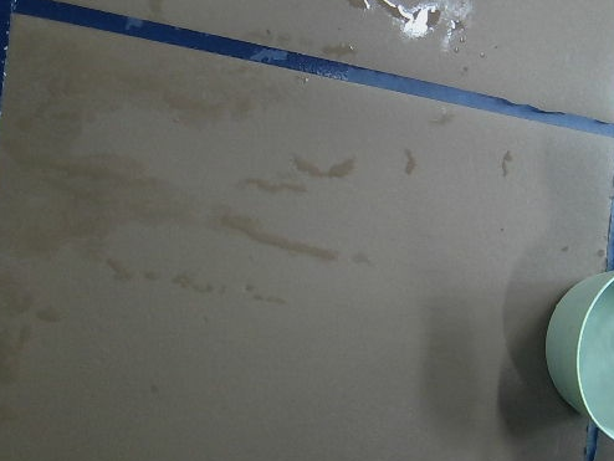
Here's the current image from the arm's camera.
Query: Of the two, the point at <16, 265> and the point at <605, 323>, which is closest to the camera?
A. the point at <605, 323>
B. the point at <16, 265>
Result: B
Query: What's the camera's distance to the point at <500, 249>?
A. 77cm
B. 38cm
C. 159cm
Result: B
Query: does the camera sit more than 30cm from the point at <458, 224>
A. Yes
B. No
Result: A
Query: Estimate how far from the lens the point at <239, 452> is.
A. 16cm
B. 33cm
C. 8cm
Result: B
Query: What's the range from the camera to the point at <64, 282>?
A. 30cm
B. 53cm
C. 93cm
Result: A
